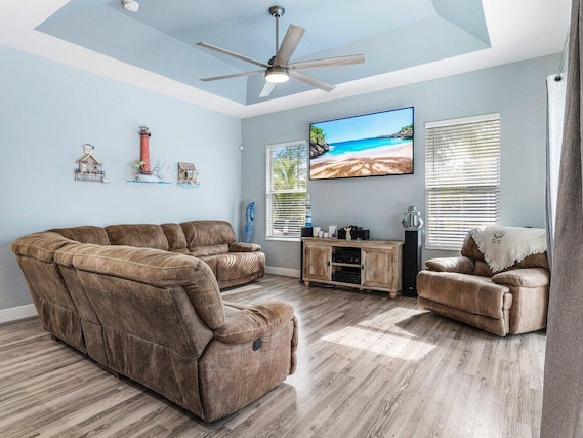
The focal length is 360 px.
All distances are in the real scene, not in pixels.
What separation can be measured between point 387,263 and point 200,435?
3.48m

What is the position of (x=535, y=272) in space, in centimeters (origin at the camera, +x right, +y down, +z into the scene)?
(237, 52, 349)

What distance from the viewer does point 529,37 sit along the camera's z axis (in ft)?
12.3

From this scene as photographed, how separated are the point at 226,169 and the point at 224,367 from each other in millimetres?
5144

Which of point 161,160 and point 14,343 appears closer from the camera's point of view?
point 14,343

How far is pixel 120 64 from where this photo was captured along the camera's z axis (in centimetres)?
444

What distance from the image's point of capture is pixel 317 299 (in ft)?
15.8

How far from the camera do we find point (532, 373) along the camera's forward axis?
263 centimetres

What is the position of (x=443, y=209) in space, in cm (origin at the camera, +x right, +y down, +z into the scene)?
(208, -13, 494)

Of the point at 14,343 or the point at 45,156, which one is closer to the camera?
the point at 14,343

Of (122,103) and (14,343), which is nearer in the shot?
(14,343)

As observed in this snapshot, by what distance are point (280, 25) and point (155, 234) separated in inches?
129

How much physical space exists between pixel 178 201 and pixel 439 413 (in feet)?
16.0

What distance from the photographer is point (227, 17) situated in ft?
13.9

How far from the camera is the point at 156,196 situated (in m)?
5.57

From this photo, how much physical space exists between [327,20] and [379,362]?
3861 millimetres

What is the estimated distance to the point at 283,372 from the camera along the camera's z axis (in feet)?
7.90

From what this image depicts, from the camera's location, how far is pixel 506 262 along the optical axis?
3.84 meters

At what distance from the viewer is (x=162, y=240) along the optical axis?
5.22 metres

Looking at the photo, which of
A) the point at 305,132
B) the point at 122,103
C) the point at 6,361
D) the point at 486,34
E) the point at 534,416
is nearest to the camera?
the point at 534,416

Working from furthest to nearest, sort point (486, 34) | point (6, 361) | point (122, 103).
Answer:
1. point (122, 103)
2. point (486, 34)
3. point (6, 361)

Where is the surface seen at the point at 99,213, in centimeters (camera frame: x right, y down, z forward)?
(-260, -7, 486)

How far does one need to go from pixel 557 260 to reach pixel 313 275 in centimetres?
459
